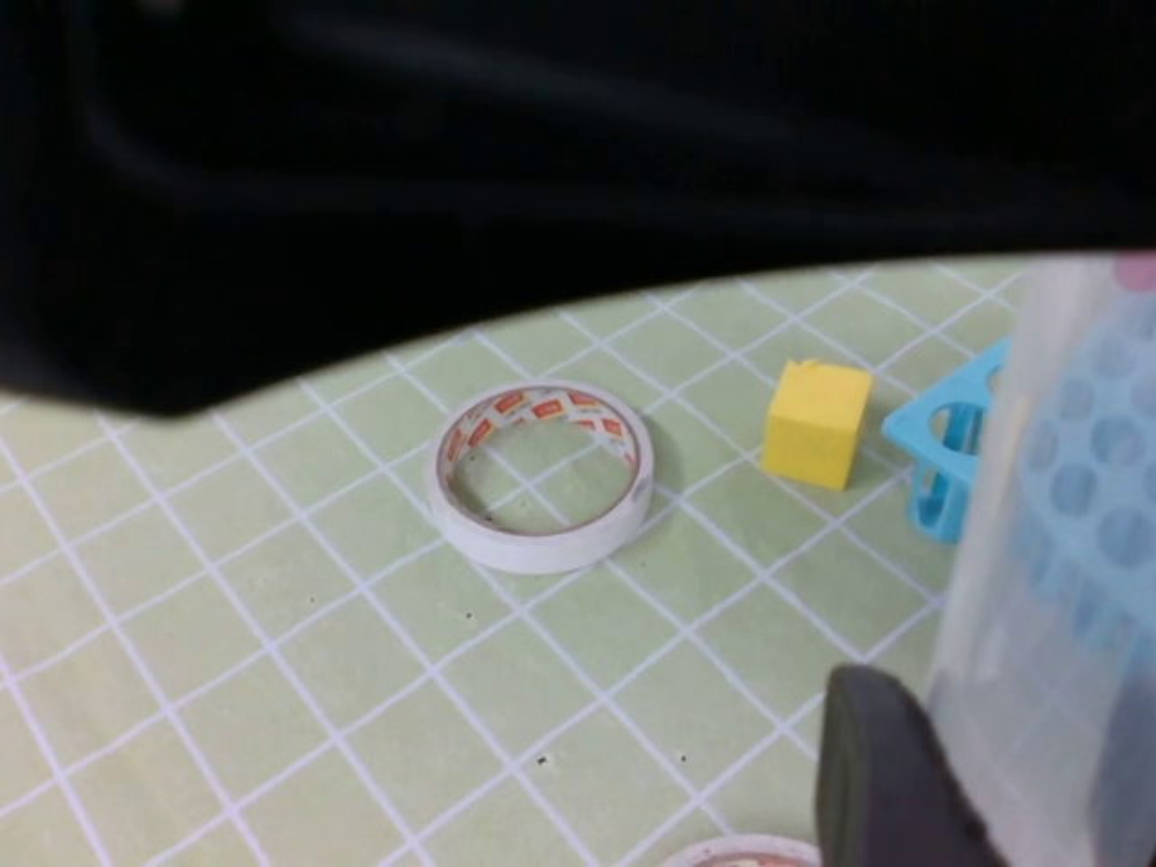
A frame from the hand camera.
Estimate the yellow cube's real width, not how big it looks in the image.
Answer:
The estimated width of the yellow cube is 0.036 meters.
How far away from the viewer does the yellow cube sit?
Answer:
The camera is separated from the yellow cube by 0.452 meters.
